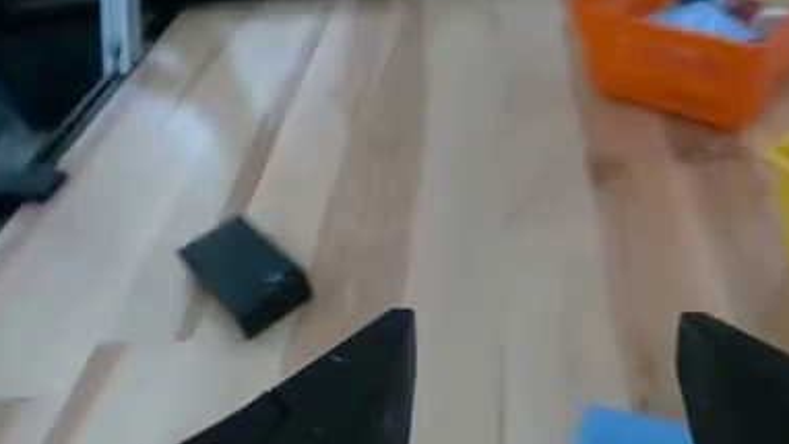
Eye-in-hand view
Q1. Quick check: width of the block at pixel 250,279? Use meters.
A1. 0.033 m or so.

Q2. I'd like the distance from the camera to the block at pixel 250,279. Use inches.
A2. 11.2 in.

